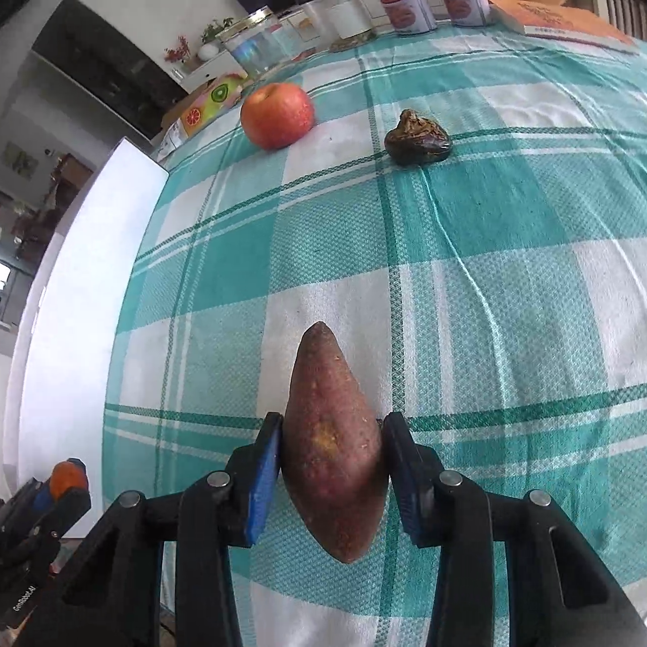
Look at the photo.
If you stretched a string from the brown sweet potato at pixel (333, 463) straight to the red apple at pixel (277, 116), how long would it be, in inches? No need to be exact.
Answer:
Approx. 10 in.
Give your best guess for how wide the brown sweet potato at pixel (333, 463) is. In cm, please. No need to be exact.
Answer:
Approx. 3 cm.
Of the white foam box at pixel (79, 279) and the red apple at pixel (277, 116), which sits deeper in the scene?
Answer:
The white foam box.
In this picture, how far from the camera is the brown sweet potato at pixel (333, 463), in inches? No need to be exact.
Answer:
Approx. 4 in.
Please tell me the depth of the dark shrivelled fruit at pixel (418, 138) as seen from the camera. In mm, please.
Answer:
Approx. 143 mm.
